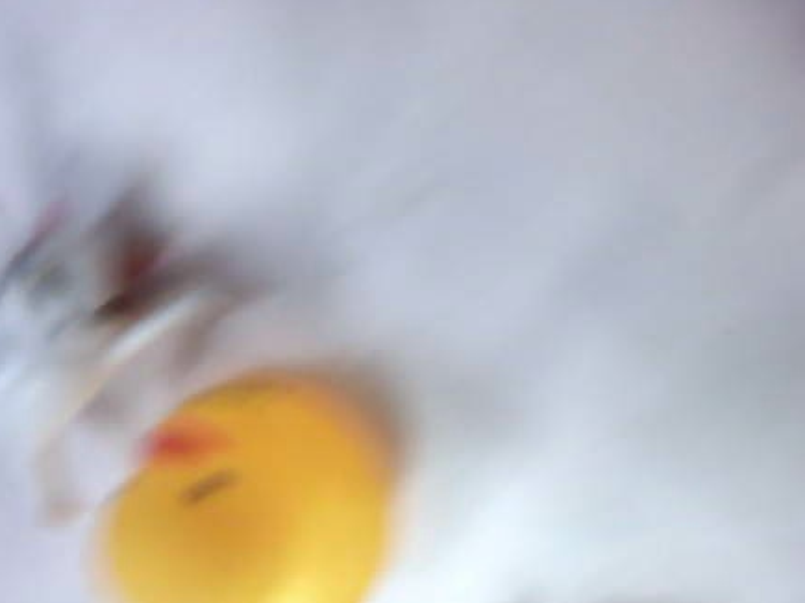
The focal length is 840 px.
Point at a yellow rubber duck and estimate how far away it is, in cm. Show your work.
Location: (245, 533)
Edge pixels: (127, 481), (385, 542)
Apparent span = √((385 − 127)² + (542 − 481)²) = 265 px
Physical span ≈ 4.2 cm
Distance = focal length × physical span ÷ apparent span = 840 × 4.2 ÷ 265 = 13.3 cm
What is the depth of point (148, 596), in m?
0.124
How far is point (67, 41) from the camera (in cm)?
13.5
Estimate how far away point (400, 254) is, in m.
0.143
